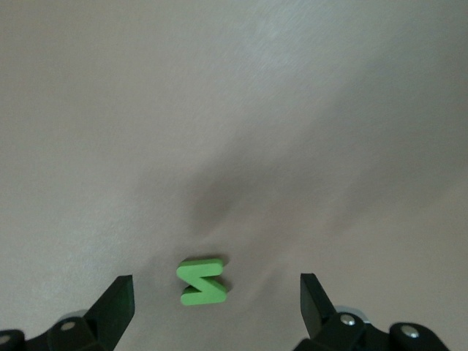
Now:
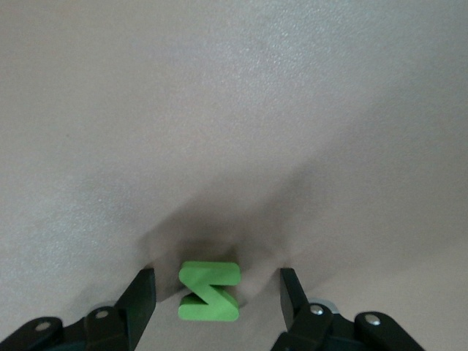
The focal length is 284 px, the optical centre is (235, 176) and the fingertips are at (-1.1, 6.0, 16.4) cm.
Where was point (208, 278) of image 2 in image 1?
[198, 272]
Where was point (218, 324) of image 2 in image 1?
[211, 305]
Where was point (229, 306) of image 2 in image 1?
[217, 291]
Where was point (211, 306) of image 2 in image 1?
[204, 292]
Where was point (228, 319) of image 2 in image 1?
[218, 301]
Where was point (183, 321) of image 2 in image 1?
[185, 306]
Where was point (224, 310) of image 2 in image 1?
[214, 295]
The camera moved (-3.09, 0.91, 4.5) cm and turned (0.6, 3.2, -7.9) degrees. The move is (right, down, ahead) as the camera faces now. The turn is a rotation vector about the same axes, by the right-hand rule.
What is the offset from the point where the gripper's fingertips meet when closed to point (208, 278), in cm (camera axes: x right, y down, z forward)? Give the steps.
Same point in image 1: (198, 272)
Lens distortion: small
Without the rotation = (198, 272) rotated by (-0.6, -3.2, 7.9) degrees = (168, 269)
Disparity in x = 168 - 208 = -40 px
Pixels from centre = 168 - 235 = -67 px
Depth = (focal length * move right - pixels from centre * move ahead) / disparity = (284 * (-3.09) - (-67) * 4.5) / (-40) = (-877.56 - (-301.5)) / (-40) = -576.06 / (-40) = 14.4 cm
Right of the camera = (x - centre x) * depth / focal length = (208 - 235) * 14.4 / 284 = -1.4 cm
Down from the camera = (y - centre y) * depth / focal length = (278 - 176) * 14.4 / 284 = 5.2 cm
Offset = (right, down, depth) - fingertips = (-1.4, 5.2, 14.4) - (-1.1, 6.0, 16.4) = (-0.3, -0.8, -2.0) cm
Between the fingers? maybe
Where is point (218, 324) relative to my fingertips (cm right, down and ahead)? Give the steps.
Same point in image 1: (211, 305)
Lens distortion: small
Without the rotation = (211, 305) rotated by (-0.6, -3.2, 7.9) degrees = (177, 304)
Disparity in x = 177 - 218 = -41 px
Pixels from centre = 177 - 235 = -58 px
Depth = (focal length * move right - pixels from centre * move ahead) / disparity = (284 * (-3.09) - (-58) * 4.5) / (-41) = (-877.56 - (-261)) / (-41) = -616.56 / (-41) = 15.0 cm
Right of the camera = (x - centre x) * depth / focal length = (218 - 235) * 15.0 / 284 = -0.9 cm
Down from the camera = (y - centre y) * depth / focal length = (324 - 176) * 15.0 / 284 = 7.8 cm
Offset = (right, down, depth) - fingertips = (-0.9, 7.8, 15.0) - (-1.1, 6.0, 16.4) = (0.2, 1.8, -1.4) cm
Between the fingers? maybe
